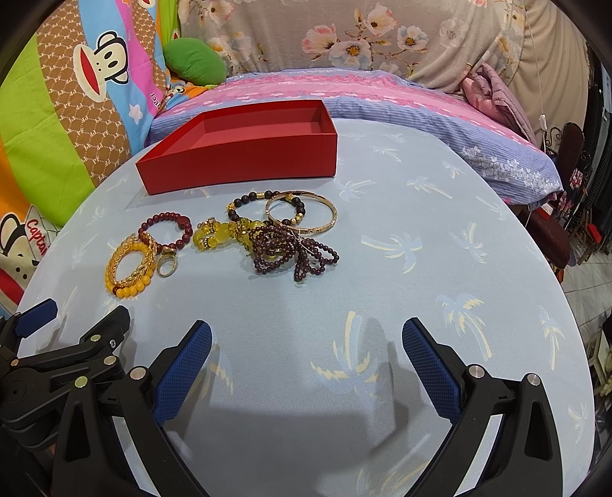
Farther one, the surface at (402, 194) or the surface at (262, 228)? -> surface at (402, 194)
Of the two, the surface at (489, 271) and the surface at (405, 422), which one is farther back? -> surface at (489, 271)
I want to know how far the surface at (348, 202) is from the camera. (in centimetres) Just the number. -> 21.9
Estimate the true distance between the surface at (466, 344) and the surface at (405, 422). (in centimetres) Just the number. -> 6.5
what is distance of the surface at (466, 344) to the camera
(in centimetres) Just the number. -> 12.0
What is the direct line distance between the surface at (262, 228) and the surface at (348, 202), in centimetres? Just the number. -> 9.3
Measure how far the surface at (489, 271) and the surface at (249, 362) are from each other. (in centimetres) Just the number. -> 19.5
